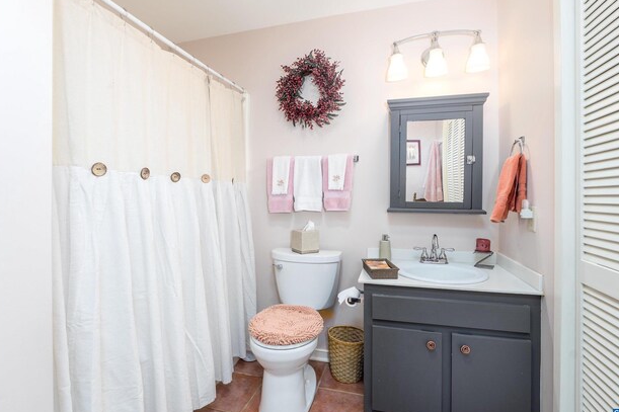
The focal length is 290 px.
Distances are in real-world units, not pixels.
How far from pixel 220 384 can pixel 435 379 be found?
128 centimetres

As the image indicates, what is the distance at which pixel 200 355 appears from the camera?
4.81ft

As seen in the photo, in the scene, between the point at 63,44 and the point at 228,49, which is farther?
the point at 228,49

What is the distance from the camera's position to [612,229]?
894 millimetres

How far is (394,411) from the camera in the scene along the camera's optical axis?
145 cm

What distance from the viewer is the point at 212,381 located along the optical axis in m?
1.51

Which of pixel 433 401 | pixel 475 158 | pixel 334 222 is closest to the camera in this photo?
pixel 433 401

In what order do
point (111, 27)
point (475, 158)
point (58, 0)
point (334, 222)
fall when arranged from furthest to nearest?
1. point (334, 222)
2. point (475, 158)
3. point (111, 27)
4. point (58, 0)

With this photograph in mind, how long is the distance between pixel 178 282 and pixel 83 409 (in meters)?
0.51

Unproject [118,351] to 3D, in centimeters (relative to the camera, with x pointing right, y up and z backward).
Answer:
(-74, -56, -112)

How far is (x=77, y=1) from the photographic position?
1020 millimetres

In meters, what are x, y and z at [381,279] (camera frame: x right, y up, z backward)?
(0.37, -0.38, -1.47)

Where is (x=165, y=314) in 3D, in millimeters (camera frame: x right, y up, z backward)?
(-660, -498, -1338)

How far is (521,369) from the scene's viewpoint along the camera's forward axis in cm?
127

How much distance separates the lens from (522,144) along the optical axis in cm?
142

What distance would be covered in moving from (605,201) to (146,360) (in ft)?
5.94

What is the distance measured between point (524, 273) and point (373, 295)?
73cm

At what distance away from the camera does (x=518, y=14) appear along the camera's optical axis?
1.46m

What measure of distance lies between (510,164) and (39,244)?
1.89 meters

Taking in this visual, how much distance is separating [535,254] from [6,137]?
1.95 meters

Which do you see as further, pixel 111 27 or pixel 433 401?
pixel 433 401

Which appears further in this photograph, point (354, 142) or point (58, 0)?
point (354, 142)

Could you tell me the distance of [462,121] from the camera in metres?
1.70
